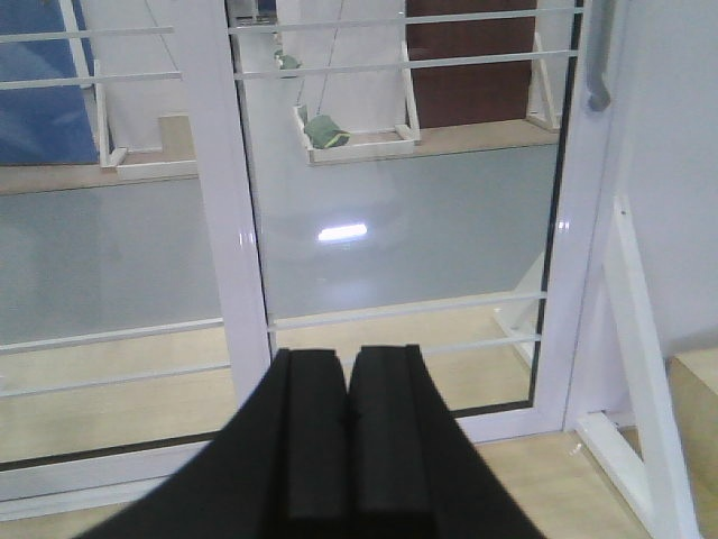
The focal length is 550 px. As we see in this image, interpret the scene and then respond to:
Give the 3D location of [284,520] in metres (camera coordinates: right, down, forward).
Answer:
(-0.008, 0.037, 0.074)

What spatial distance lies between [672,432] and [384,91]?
2.576ft

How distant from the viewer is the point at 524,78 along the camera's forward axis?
0.966 m

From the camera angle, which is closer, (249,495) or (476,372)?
(249,495)

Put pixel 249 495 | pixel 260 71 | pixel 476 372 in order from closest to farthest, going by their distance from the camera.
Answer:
1. pixel 249 495
2. pixel 260 71
3. pixel 476 372

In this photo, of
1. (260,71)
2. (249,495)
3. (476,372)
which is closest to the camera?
(249,495)

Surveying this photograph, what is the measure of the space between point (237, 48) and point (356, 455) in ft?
2.815

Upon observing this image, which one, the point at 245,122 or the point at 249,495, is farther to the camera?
the point at 245,122

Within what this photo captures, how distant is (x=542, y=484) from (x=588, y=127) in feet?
2.289

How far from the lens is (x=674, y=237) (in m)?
1.092

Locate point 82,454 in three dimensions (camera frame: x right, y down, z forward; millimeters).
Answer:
(-549, 438, 1165)

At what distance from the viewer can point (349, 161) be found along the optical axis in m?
0.990

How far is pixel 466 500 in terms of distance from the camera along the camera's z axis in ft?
0.237

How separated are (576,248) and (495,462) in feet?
1.555

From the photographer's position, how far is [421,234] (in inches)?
42.15

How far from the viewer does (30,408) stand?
112.1 cm

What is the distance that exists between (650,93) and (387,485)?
42.55 inches

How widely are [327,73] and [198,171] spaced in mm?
273

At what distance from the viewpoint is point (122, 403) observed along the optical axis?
1.139 meters

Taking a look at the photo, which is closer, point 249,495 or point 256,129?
point 249,495

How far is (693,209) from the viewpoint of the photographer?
1071mm

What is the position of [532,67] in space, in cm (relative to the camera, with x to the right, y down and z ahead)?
(32.2, -30.4, 96.0)

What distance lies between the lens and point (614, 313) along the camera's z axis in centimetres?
112.0
